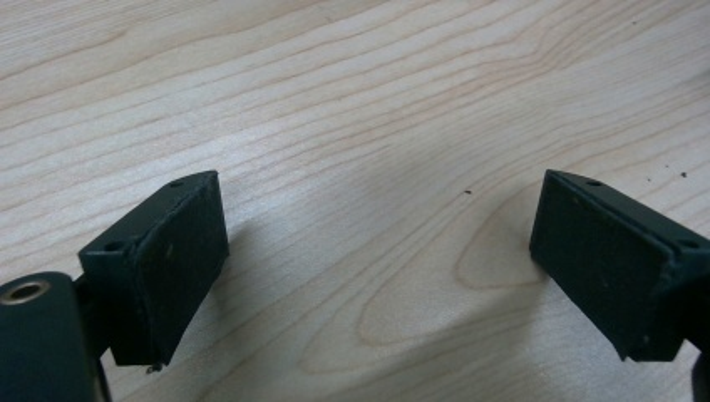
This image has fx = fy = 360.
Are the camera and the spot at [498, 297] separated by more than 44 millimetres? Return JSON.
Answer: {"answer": true}
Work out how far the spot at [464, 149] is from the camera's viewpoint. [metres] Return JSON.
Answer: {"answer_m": 0.113}
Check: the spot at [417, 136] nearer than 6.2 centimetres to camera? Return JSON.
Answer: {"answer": false}
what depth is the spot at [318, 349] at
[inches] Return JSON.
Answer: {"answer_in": 3.5}
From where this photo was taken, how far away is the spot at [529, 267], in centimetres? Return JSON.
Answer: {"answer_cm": 9.8}
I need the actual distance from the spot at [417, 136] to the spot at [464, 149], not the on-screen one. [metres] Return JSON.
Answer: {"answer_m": 0.015}
